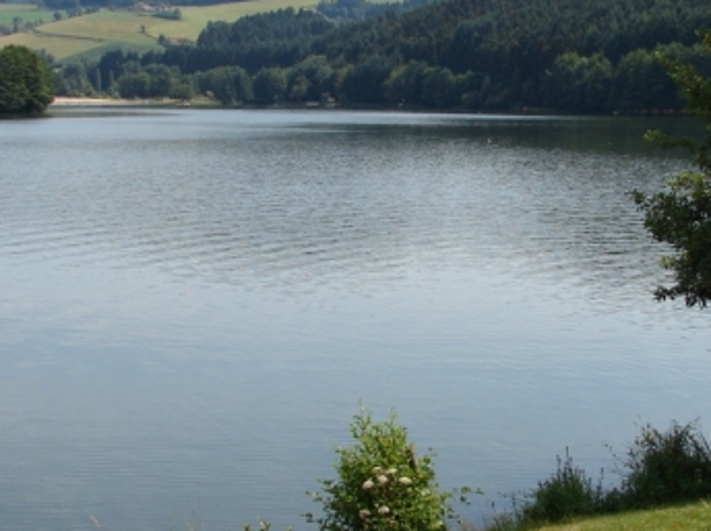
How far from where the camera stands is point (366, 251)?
134 ft

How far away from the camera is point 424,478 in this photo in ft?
50.7

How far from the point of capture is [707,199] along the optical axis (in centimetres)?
1766

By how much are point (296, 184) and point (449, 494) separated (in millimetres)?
46790

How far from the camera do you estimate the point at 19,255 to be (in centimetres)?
4063

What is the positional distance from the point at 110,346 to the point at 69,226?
19866 millimetres

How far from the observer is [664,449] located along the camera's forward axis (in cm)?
1617

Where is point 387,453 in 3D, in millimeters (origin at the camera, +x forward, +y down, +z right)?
(15202, 2271, 394)

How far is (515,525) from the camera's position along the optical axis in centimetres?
1516

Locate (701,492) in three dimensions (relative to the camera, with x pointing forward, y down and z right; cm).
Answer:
(1508, 277, 422)

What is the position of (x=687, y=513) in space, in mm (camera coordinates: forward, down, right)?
(12972, 2598, 3473)

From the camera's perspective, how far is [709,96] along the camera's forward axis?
1766 centimetres

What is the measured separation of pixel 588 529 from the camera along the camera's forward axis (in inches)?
518

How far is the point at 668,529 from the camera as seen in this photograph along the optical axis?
1197 cm

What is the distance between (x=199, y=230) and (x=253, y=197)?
10.5 metres
